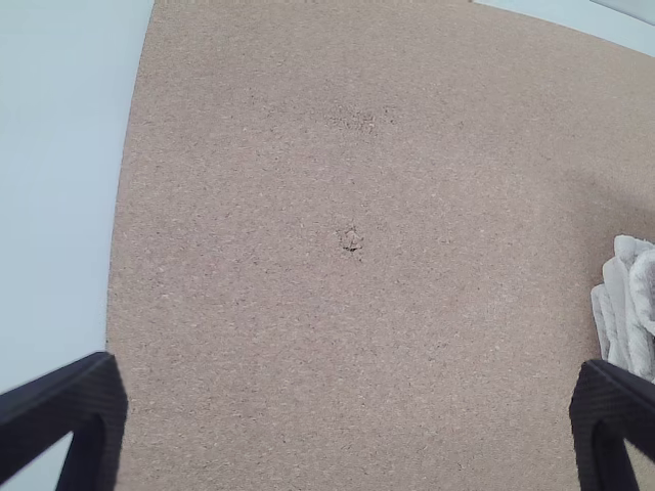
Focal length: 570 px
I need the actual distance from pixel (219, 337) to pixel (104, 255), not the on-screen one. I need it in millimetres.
around 71 millimetres

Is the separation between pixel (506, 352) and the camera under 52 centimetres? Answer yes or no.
yes

